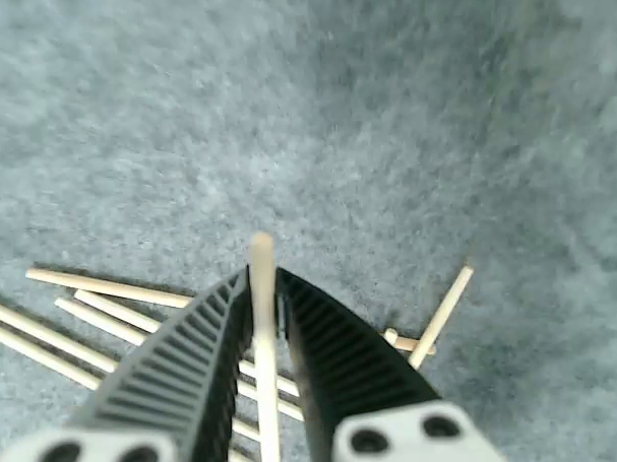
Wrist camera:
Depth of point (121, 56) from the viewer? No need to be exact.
18 cm
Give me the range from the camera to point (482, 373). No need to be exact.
23 cm
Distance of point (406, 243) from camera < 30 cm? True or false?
True
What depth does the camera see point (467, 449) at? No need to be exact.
7 cm
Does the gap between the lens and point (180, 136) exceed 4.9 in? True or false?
True
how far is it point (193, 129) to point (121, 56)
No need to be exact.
4 cm
